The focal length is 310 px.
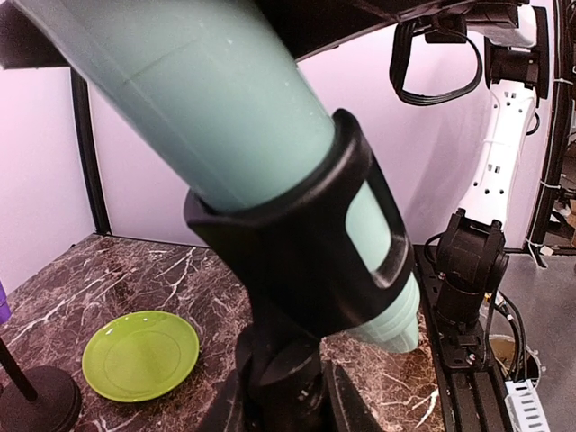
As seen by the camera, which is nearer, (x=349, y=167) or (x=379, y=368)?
(x=349, y=167)

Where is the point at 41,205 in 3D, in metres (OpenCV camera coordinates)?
(-0.513, -0.025, 0.527)

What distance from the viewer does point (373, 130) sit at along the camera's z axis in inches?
20.05

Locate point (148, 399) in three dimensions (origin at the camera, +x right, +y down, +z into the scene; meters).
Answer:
(-0.135, 0.187, 0.260)

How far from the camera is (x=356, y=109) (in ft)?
1.646

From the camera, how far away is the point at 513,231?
1.696 feet

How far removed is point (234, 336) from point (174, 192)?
1.259ft

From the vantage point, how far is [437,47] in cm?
42.7

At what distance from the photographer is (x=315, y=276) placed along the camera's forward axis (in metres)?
0.060

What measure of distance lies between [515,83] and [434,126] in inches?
7.91

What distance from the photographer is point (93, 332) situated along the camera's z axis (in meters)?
0.359

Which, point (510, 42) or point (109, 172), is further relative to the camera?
point (109, 172)

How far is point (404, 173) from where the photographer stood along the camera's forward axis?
0.528 m

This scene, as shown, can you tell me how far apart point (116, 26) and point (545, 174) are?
26.90 inches

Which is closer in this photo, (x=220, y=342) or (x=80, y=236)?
(x=220, y=342)

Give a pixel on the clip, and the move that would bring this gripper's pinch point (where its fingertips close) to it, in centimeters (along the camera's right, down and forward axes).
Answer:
[270, 243], offset (-0.4, -4.9, -3.6)

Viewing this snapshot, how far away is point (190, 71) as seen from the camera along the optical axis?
4.3cm

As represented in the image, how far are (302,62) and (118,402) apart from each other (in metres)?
0.564
